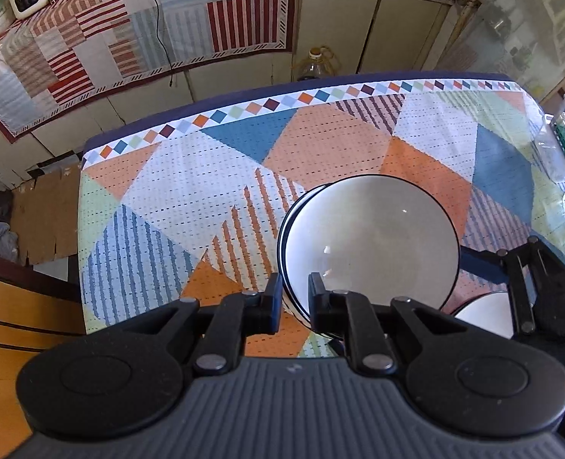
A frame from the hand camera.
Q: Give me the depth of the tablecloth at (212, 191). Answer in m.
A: 0.306
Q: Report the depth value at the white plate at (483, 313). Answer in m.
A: 0.232
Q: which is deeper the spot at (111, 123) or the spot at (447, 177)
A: spot at (111, 123)
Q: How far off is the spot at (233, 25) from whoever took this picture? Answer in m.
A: 0.843
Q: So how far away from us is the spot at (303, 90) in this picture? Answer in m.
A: 0.353
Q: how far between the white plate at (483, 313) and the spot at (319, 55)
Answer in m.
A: 1.107
